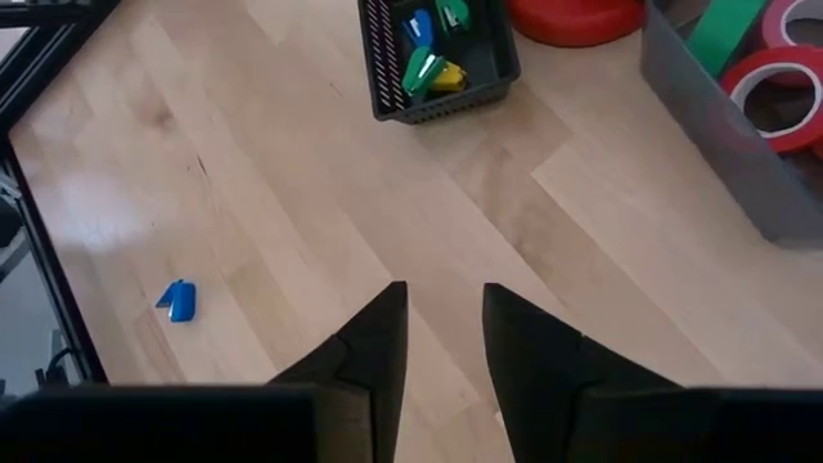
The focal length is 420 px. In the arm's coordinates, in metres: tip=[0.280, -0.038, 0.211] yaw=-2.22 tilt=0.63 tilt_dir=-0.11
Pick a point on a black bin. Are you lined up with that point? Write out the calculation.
Black bin: pixel (479, 49)
Spot straight below the gripper: (529, 301)
Gap right in the picture: about -0.032 m
Gap up in the picture: about 0.216 m
Picture right, in the arm's axes = (cos(yaw), sin(yaw)) = (cos(-2.22), sin(-2.22)) = (-0.605, -0.797)
Picture up, in the arm's axes = (-sin(yaw), cos(yaw)) = (0.797, -0.605)
Move = gap right * picture right + gap up * picture up = -0.032 * (-0.605, -0.797) + 0.216 * (0.797, -0.605) = (0.192, -0.105) m
Goal = tip + move = (0.280, -0.038) + (0.192, -0.105) = (0.472, -0.143) m
Distance to move = sqrt(0.192^2 + (-0.105)^2) = 0.219 m
Lined up (within 0.02 m)? 0.219 >= 0.02, so no
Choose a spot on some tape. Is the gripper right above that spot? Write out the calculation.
Tape: pixel (773, 62)
Spot straight below the gripper: (529, 301)
Gap right in the picture: about 0.151 m
Gap up in the picture: about 0.140 m
Picture right, in the arm's axes = (cos(yaw), sin(yaw)) = (cos(-2.22), sin(-2.22)) = (-0.605, -0.797)
Picture up, in the arm's axes = (-sin(yaw), cos(yaw)) = (0.797, -0.605)
Move = gap right * picture right + gap up * picture up = 0.151 * (-0.605, -0.797) + 0.140 * (0.797, -0.605) = (0.020, -0.205) m
Goal = tip + move = (0.280, -0.038) + (0.020, -0.205) = (0.300, -0.243) m
Distance to move = sqrt(0.020^2 + (-0.205)^2) = 0.206 m
Lined up (within 0.02 m)? 0.206 >= 0.02, so no
